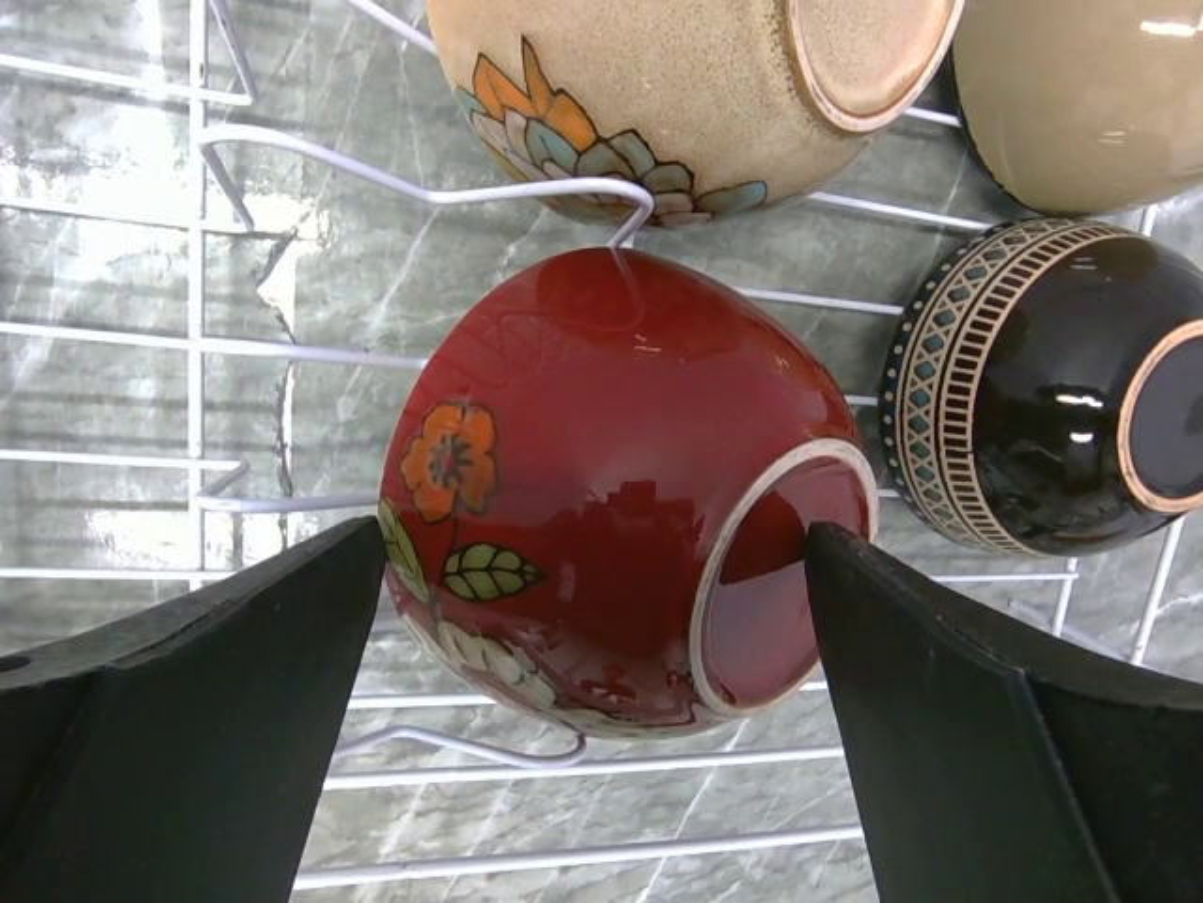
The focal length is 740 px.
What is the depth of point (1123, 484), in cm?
19.6
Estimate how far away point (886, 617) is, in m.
0.104
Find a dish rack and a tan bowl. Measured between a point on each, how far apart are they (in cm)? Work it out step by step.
Dish rack: pixel (373, 732), depth ≈ 24.5 cm
Tan bowl: pixel (724, 104), depth ≈ 12.5 cm
Offset across the image ≈ 18.2 cm
Depth offset = 24.5 - 12.5 = 12.0 cm
Distance = √(offset across the image² + depth offset²) = √(18.2² + 12.0²) = 21.8 cm
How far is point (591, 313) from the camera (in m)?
0.145
